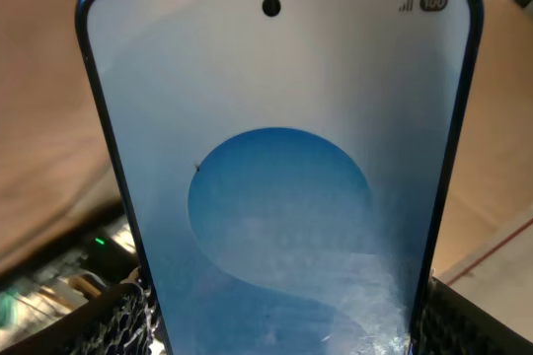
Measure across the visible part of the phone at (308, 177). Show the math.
True size: about 8.1 cm
Edge pixels: (117, 177), (449, 177)
Apparent size = 449 - 117 = 332 px
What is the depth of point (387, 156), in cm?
7.4
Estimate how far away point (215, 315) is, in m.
0.094
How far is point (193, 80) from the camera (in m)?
0.069
